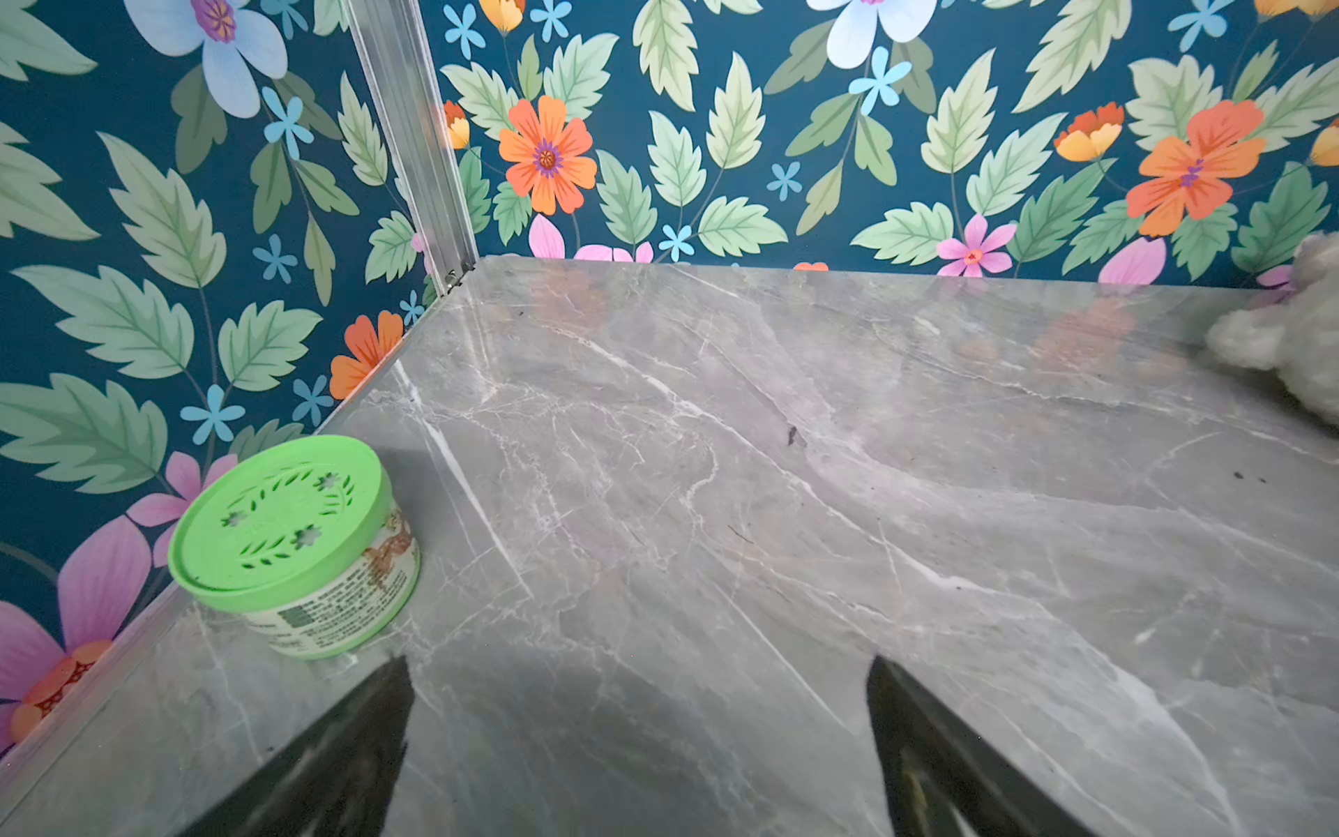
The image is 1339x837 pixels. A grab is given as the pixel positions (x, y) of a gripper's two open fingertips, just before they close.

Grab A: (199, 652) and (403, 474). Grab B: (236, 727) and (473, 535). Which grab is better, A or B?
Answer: A

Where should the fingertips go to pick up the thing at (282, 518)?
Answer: [[192, 643], [416, 482]]

